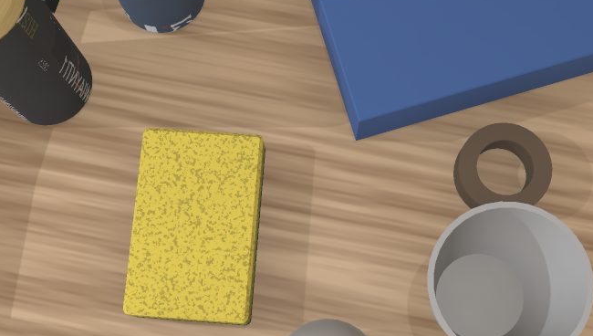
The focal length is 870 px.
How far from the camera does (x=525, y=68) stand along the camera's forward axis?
486mm

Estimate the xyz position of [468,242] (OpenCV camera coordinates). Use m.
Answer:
(0.093, 0.040, 0.473)

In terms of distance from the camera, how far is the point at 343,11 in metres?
0.496

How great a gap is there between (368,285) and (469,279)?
0.188 feet

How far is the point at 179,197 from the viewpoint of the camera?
491 mm

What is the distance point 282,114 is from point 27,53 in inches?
6.25

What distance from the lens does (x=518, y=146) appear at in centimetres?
50.3

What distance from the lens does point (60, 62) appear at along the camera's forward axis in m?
0.469

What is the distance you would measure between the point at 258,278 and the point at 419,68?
15.0 centimetres

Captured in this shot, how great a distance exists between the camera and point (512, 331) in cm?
48.4

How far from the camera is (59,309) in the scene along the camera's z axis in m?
0.503

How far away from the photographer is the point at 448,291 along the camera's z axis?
496mm

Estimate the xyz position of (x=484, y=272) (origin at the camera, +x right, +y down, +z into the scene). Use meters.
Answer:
(0.107, 0.059, 0.498)

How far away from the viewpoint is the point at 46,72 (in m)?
0.459

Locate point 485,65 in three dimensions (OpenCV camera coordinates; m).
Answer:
(0.105, -0.057, 0.487)

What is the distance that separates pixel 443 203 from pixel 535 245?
0.071 m
